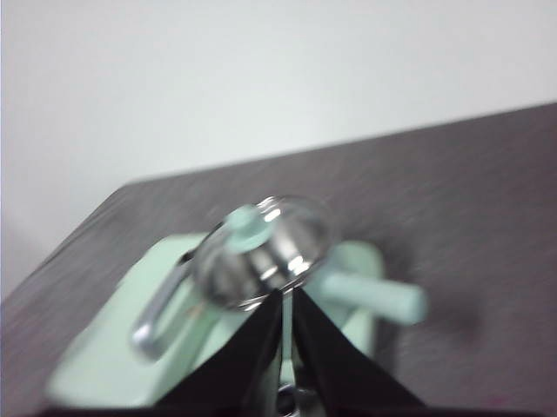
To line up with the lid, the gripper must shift left.
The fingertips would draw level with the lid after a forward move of 9.2 in.
